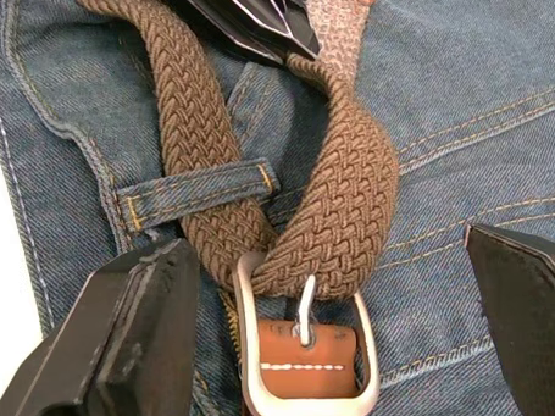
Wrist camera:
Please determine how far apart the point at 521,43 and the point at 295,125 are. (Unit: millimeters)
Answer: 128 mm
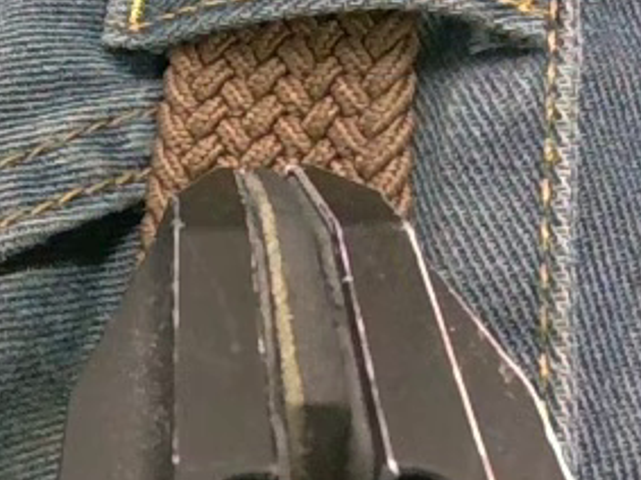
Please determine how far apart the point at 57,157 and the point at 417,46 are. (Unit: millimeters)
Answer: 40 mm
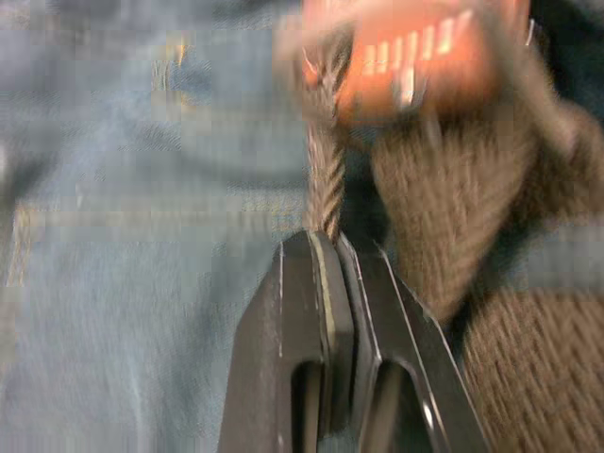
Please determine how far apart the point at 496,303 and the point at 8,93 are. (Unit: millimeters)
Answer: 261 mm
